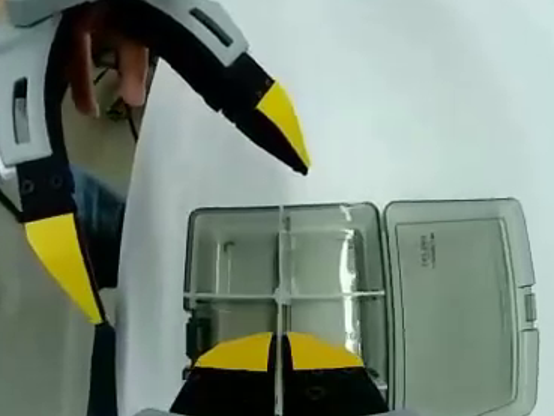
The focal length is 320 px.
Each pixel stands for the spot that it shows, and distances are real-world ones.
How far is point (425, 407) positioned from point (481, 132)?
0.764 ft

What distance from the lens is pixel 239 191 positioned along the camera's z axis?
24.6cm

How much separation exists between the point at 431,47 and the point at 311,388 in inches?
13.41

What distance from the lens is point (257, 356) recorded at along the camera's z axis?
0.295ft

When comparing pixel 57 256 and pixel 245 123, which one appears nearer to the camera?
pixel 57 256

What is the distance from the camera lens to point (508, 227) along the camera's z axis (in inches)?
7.58

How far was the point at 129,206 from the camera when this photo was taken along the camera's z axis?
251 mm

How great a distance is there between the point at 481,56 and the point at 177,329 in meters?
0.403

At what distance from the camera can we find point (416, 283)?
190 mm

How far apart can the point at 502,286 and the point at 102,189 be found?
1.530 ft

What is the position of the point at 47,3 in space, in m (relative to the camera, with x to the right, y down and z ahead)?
(-0.095, -0.084, 0.085)

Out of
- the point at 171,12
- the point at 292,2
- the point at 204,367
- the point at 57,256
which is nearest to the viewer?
the point at 204,367

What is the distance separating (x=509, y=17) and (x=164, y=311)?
547mm

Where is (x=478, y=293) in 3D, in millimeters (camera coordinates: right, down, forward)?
(143, 62, 187)

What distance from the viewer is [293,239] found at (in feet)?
0.748

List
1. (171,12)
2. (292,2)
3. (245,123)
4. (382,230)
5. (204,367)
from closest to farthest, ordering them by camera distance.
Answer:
(204,367) → (171,12) → (245,123) → (382,230) → (292,2)

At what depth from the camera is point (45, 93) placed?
0.098 metres

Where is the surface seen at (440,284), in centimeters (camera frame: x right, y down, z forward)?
(11.0, 5.3, 19.0)

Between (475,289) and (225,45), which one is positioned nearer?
(225,45)

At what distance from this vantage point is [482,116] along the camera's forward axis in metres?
0.248

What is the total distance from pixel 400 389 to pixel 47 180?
0.730 ft

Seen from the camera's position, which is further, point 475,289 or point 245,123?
point 475,289

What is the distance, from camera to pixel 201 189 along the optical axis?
24.9 centimetres
